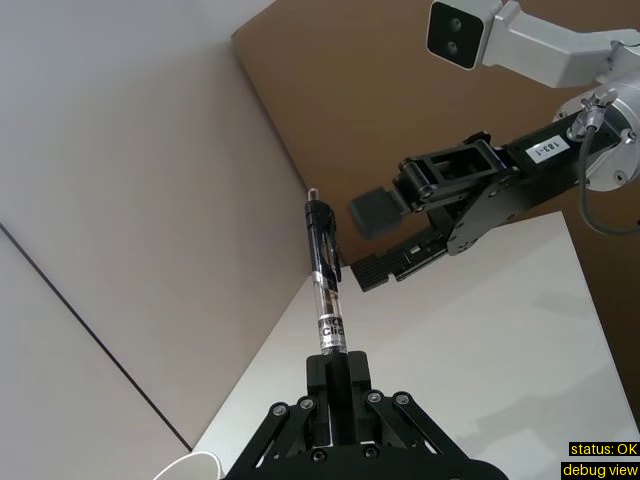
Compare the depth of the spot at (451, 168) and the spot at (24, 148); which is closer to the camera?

The spot at (451, 168).

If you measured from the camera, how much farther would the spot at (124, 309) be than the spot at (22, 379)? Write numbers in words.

One hundred six millimetres.

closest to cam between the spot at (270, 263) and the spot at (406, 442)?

The spot at (406, 442).

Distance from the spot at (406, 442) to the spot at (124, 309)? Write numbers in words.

Four hundred seventy-five millimetres.

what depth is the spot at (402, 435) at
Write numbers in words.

One hundred twenty-five millimetres.

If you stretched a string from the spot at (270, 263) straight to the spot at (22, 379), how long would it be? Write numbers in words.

Four hundred thirty-five millimetres.

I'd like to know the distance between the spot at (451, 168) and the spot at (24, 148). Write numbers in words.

Four hundred eighty-nine millimetres.

